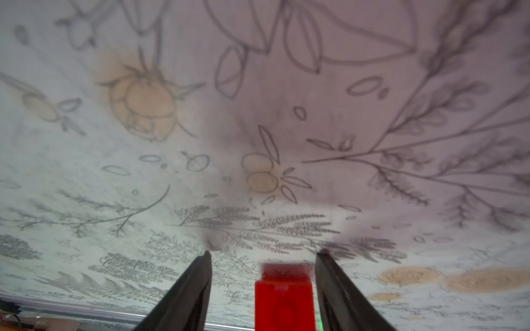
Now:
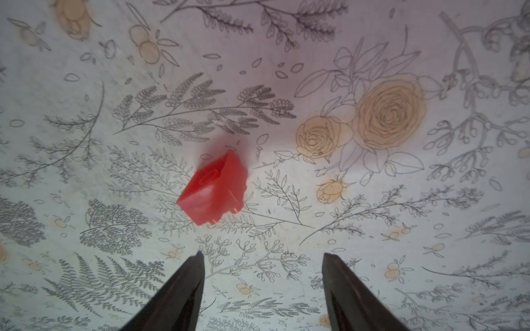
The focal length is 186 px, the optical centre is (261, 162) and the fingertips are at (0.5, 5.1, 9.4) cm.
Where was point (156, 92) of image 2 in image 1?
[246, 213]
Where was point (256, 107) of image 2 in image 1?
[365, 249]
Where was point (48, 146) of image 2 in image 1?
[59, 211]
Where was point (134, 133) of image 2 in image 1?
[194, 230]
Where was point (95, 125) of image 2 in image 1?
[140, 213]
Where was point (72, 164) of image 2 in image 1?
[92, 229]
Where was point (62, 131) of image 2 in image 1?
[85, 207]
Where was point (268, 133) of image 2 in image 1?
[359, 264]
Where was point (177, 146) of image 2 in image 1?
[245, 249]
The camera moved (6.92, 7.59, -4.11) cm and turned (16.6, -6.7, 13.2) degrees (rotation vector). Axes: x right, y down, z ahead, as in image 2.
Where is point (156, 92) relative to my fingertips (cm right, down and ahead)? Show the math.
Same point in image 1: (246, 213)
Lens distortion: small
Without the rotation = (246, 213) rotated by (-16.6, 6.7, -13.2) degrees = (288, 277)
Shift in y = 277 - 92 = 185 px
Pixels from centre = 277 - 162 = 115 px
Depth = (focal length × move down - pixels from centre × move ahead) / shift = (186 × 7.59 - 115 × (-4.11)) / 185 = (1411.74 - (-472.65)) / 185 = 1884.39 / 185 = 10.2 cm
Right of the camera ≈ -5.8 cm
Down from the camera ≈ -3.6 cm
From the fingertips = (right, down, depth) - fingertips = (-5.8, -3.6, 10.2) - (0.5, 5.1, 9.4) = (-6.3, -8.7, 0.8) cm
Would closing now pinch that exact spot? no
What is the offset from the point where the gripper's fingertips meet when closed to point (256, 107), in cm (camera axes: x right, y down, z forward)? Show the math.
Same point in image 1: (365, 249)
Lens distortion: small
Without the rotation = (365, 249) rotated by (-16.6, 6.7, -13.2) degrees = (451, 300)
Shift in x = 451 - 256 = 195 px
Pixels from centre = 451 - 261 = 190 px
Depth = (focal length × move right - pixels from centre × move ahead) / shift = (186 × 6.92 - 190 × (-4.11)) / 195 = (1287.12 - (-780.9)) / 195 = 2068.02 / 195 = 10.6 cm
Right of the camera ≈ -0.3 cm
Down from the camera ≈ -2.9 cm
From the fingertips = (right, down, depth) - fingertips = (-0.3, -2.9, 10.6) - (0.5, 5.1, 9.4) = (-0.8, -8.0, 1.2) cm
Would closing now pinch that exact spot? no
